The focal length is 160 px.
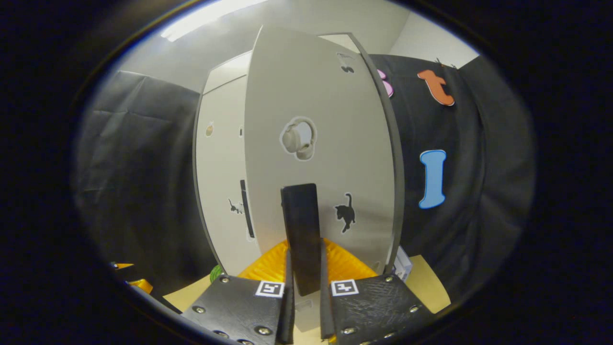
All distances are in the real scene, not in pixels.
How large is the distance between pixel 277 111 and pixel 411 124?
618 millimetres

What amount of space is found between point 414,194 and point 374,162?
0.532 metres

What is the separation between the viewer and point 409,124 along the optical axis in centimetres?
50.8

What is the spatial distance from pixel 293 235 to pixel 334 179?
7.5 centimetres

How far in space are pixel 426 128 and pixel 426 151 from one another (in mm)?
122

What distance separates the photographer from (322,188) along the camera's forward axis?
0.153 m

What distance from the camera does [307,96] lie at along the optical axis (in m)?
0.151

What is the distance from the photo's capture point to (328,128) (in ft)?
0.511

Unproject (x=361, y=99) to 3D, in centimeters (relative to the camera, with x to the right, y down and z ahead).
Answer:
(7.0, -11.3, 16.6)

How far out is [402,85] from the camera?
491 millimetres

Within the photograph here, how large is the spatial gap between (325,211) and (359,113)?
136 mm

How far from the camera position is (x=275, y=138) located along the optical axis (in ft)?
0.474

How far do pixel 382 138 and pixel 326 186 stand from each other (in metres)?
0.101

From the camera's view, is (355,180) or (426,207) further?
(426,207)

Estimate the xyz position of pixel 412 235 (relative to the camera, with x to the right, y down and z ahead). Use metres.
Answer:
(0.491, 0.316, 0.540)

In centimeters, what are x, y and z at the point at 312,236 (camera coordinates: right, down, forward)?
(0.5, 5.8, 12.2)

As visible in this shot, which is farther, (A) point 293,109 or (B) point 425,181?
(B) point 425,181

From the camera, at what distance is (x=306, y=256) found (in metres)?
0.118

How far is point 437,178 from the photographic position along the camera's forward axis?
1.597ft

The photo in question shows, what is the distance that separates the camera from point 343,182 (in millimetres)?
158
